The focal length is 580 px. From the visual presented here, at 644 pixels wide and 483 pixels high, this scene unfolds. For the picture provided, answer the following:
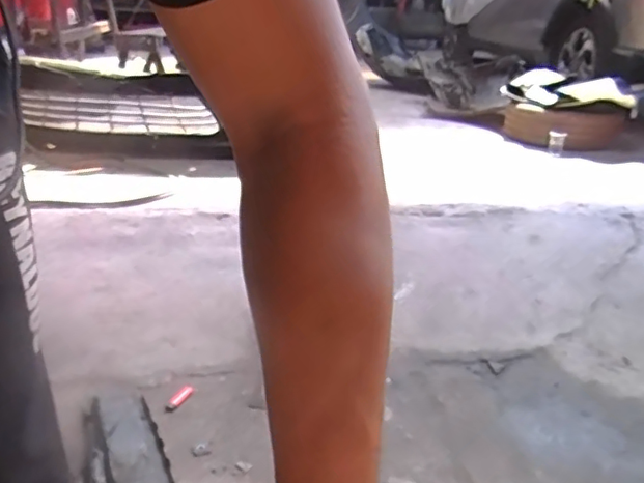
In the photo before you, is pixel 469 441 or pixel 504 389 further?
pixel 504 389

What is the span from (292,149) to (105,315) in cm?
137.7

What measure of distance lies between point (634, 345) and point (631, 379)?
0.20 metres

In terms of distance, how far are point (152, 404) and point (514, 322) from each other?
970mm

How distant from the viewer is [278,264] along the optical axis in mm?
289

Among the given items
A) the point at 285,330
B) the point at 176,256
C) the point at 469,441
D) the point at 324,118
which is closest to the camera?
the point at 324,118

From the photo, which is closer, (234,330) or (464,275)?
(234,330)

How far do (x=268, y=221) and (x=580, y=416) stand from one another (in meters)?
1.23

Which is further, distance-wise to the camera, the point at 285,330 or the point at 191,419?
the point at 191,419

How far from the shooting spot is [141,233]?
1774 mm

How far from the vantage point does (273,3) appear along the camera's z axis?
0.797 feet

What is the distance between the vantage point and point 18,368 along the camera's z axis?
0.49 metres

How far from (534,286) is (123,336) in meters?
1.14

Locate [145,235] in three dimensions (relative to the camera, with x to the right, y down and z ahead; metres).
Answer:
(-0.539, -0.018, 1.767)

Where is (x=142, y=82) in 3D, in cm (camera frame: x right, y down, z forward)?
(-72.4, -64.2, 233.1)

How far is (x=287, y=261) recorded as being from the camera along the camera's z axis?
0.933ft

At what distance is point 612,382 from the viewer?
136.3 centimetres

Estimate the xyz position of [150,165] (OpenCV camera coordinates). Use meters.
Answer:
(-0.703, -0.313, 2.374)

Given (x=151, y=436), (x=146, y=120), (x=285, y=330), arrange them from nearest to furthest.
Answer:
1. (x=285, y=330)
2. (x=151, y=436)
3. (x=146, y=120)

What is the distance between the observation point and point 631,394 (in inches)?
52.10

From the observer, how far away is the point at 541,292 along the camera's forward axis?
5.450 ft

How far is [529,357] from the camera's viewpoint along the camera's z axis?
1.45 meters

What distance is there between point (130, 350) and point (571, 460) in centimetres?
101.5
